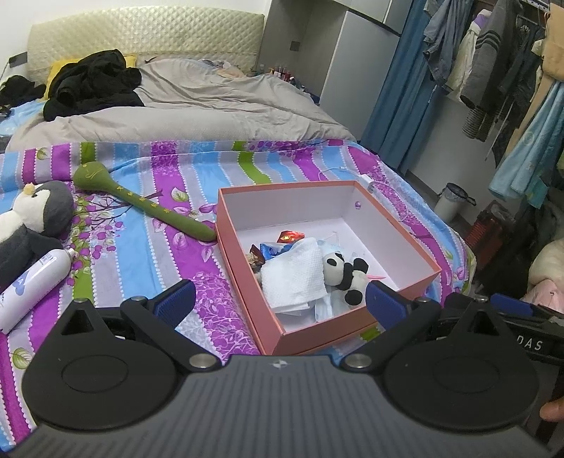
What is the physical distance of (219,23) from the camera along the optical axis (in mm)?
1524

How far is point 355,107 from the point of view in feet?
7.37

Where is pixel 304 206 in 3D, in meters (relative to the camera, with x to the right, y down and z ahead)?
(0.052, -0.037, 0.616)

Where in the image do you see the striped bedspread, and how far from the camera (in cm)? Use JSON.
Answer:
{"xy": [148, 254], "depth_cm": 48.1}

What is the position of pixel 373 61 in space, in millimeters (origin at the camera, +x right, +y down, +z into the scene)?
(820, -1434, 1942)

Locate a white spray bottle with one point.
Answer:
(34, 285)

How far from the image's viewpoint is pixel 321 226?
2.145 feet

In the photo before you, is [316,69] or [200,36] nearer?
[200,36]

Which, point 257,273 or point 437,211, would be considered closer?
point 257,273

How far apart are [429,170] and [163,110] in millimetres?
2306

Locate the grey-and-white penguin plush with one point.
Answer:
(32, 226)

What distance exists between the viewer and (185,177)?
676mm

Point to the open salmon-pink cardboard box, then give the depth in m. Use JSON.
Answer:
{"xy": [353, 319], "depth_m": 0.353}

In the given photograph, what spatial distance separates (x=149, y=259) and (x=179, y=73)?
932mm

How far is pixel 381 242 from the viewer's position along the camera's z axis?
0.57 metres

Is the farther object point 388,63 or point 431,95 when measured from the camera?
point 388,63

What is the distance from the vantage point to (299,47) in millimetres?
2007

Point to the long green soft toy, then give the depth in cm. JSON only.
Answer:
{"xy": [141, 204], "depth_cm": 54.8}

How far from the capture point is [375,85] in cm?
216.2

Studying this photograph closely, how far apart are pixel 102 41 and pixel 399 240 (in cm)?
207.5

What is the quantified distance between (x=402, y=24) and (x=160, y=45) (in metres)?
2.08

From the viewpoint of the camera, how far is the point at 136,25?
1.24 meters

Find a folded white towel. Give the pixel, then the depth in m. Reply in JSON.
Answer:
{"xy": [294, 278], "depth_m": 0.435}
